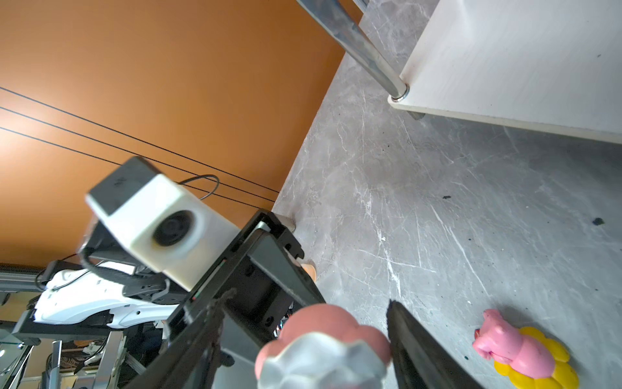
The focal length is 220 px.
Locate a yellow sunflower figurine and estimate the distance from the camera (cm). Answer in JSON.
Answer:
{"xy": [525, 353], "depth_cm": 19.8}

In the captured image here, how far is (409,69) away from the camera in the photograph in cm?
35.5

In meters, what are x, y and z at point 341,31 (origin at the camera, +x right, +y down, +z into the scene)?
(0.047, -0.184, 0.274)

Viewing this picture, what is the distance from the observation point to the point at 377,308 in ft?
1.145

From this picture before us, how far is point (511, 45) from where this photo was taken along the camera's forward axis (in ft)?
0.816

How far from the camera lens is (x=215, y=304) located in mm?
90

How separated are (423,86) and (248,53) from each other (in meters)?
0.461

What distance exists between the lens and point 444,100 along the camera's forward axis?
11.52 inches

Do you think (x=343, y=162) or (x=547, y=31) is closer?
(x=547, y=31)

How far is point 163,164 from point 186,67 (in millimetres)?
240

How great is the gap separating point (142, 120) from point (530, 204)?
2.409 ft

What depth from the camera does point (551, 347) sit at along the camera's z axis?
201 mm

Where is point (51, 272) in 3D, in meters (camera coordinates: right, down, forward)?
(-0.371, 0.116, 0.320)

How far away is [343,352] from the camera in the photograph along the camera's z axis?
0.077 meters

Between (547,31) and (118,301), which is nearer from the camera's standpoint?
(547,31)

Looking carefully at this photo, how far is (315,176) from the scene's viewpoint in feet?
1.922

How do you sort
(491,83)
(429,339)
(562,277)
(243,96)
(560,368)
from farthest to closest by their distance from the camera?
(243,96) > (491,83) > (562,277) > (560,368) > (429,339)

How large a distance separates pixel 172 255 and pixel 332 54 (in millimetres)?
720
